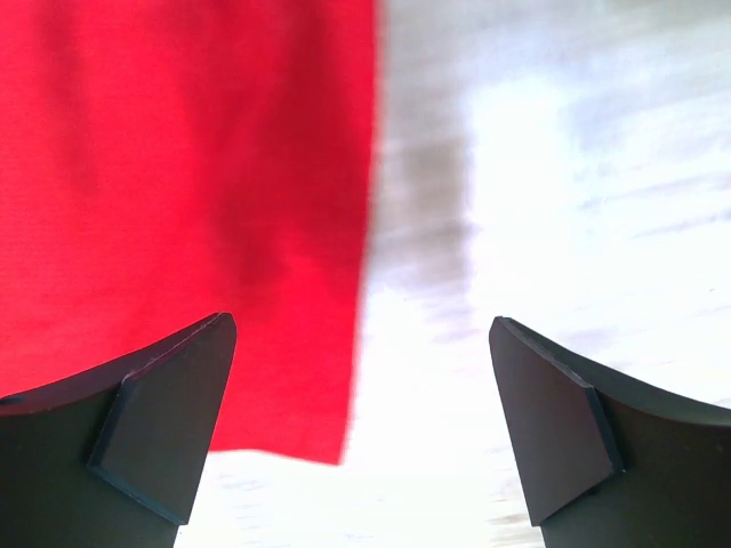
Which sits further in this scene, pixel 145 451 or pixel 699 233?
pixel 699 233

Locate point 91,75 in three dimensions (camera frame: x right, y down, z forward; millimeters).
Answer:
(-99, -71, 159)

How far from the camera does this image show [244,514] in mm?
246

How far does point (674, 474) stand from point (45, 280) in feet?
0.753

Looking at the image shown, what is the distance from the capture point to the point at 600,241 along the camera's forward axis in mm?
176

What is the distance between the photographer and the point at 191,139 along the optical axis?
0.167m

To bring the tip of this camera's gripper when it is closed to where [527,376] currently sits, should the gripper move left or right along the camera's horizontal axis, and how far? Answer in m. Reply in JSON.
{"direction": "right", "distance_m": 0.045}

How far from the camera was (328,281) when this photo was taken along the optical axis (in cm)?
18.8

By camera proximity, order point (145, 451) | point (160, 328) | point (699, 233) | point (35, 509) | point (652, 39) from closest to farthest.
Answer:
point (35, 509) < point (145, 451) < point (652, 39) < point (699, 233) < point (160, 328)

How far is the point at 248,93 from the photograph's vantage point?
16.1 centimetres

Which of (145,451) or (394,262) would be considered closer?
(145,451)

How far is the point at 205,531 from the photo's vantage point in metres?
0.254

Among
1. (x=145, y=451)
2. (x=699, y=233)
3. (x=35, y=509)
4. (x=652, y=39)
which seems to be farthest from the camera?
(x=699, y=233)

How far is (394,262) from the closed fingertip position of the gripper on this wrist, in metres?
0.044

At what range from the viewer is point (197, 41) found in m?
0.155

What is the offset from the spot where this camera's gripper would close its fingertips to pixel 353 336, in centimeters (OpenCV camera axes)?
(-0.3, 1.0, 4.9)

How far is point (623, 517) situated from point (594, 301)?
127 millimetres

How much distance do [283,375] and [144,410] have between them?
0.386 ft

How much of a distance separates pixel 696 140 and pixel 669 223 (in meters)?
0.031

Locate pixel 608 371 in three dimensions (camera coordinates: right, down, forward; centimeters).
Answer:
(5.2, 2.1, 9.6)

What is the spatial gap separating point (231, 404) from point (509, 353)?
0.469ft

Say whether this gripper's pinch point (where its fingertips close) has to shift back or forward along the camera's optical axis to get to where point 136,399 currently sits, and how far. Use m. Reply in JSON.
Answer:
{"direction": "back", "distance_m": 0.061}

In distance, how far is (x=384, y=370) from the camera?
20.5 cm

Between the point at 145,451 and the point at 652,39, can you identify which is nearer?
the point at 145,451

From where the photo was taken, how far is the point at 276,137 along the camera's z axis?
16.6cm

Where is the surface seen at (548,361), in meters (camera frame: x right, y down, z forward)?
(0.042, 0.020, 0.103)

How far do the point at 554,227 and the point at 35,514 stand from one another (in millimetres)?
173
